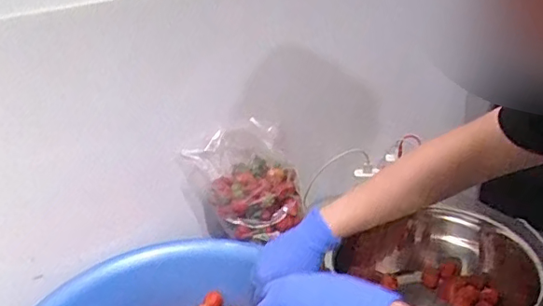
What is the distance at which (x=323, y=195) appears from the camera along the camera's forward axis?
3.427 feet

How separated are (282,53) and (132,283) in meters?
0.472

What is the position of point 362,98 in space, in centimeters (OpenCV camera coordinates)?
(16.3, -9.8, 98.6)

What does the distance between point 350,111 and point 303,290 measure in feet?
1.934

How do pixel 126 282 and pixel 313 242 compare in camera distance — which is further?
pixel 126 282

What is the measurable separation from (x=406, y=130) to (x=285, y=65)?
257 millimetres

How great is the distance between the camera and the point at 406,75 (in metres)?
0.791

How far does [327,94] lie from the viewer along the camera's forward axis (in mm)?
1056

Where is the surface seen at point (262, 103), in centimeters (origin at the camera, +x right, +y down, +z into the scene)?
(-2.0, -11.2, 123.1)

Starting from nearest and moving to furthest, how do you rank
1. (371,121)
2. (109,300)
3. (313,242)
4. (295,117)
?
(313,242)
(109,300)
(371,121)
(295,117)

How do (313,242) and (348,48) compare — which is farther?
(348,48)

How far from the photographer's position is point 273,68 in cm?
106.5

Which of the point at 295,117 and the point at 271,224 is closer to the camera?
the point at 271,224

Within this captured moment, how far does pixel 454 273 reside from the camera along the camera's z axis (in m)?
0.813

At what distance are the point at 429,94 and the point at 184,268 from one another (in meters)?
0.451

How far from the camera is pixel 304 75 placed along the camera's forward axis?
40.42 inches

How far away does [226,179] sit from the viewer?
2.598 ft

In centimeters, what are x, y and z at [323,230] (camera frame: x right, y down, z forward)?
(6.3, 9.5, 66.9)

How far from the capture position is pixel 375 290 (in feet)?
1.692

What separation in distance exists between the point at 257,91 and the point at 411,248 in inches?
21.61

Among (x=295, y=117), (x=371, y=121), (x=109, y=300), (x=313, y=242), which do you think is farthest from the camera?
(x=295, y=117)

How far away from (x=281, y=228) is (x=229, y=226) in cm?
7.6

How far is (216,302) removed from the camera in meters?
0.785
